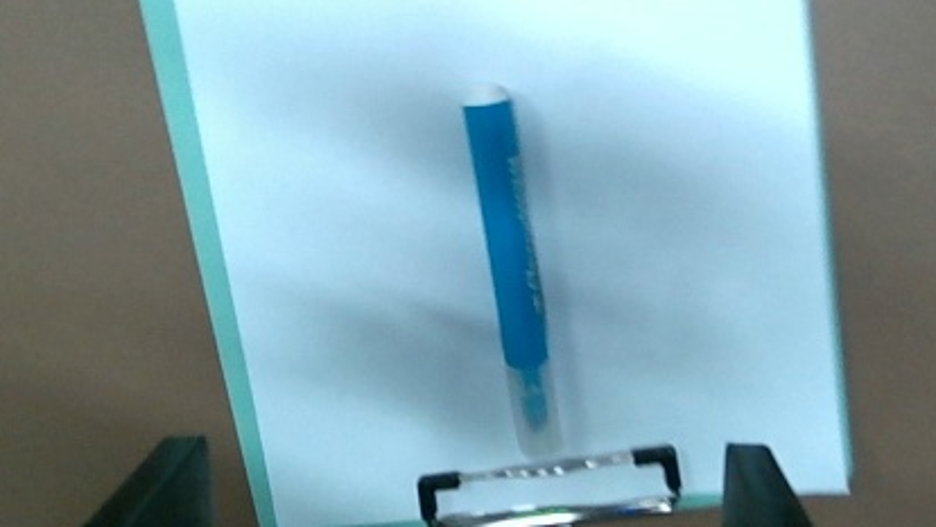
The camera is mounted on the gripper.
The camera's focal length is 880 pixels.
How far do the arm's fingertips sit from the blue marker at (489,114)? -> Close to 14.4 cm.
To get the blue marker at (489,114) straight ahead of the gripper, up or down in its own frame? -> The gripper should go up.
